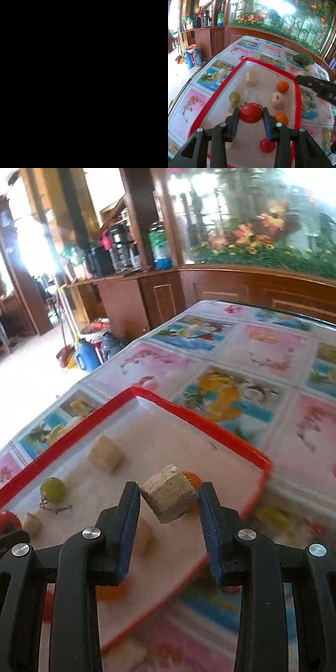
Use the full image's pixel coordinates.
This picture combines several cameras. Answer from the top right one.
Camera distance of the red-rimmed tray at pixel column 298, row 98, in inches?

It's about 7.7 inches away.

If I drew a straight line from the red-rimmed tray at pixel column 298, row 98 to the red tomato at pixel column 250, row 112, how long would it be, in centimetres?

Best guess: 16.4 centimetres.

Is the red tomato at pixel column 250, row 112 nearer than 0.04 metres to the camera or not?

Nope.

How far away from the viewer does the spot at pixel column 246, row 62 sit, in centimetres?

27.7 centimetres from the camera.

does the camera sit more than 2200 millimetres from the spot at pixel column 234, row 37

Nope.

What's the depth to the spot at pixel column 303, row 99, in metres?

It's 0.228 metres away.

